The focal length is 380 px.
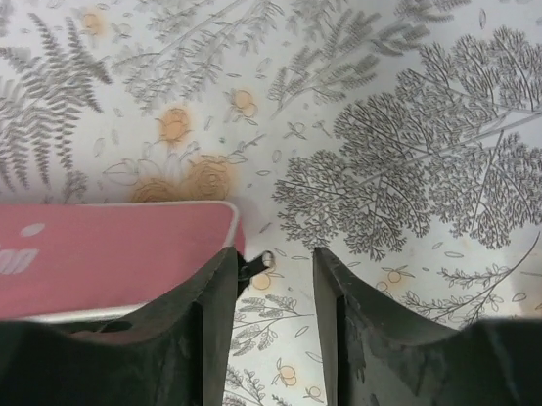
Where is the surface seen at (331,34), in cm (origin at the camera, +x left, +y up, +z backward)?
(-3.1, 8.8, -20.0)

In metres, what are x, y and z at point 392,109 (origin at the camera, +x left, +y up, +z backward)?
(-0.063, 0.049, -0.198)

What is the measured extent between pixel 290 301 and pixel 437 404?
18.4 cm

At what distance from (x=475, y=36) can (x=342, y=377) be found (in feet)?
0.566

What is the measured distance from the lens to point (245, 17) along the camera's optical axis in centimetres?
21.0

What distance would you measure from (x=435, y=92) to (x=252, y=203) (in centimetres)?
11.4

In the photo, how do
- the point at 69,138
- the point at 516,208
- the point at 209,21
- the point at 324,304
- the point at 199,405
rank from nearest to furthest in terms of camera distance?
1. the point at 199,405
2. the point at 324,304
3. the point at 516,208
4. the point at 209,21
5. the point at 69,138

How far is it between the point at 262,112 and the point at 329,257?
0.111 metres

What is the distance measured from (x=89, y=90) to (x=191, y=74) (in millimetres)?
70

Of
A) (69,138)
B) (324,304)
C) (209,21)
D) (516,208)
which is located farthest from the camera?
(69,138)

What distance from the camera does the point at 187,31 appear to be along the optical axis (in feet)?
0.721

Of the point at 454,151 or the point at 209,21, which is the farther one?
the point at 209,21

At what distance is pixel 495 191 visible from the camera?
0.191 meters

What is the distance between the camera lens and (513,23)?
0.586ft

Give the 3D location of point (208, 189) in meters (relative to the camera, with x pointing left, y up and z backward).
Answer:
(0.037, 0.008, -0.230)

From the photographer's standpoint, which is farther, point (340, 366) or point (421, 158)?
point (421, 158)

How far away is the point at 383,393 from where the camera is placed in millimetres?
61

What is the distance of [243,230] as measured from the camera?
0.745ft

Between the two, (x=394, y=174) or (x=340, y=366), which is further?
(x=394, y=174)

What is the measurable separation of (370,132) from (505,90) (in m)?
0.066

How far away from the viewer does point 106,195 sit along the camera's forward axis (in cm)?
24.9

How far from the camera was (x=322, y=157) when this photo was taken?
21.0 centimetres

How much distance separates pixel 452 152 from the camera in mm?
193
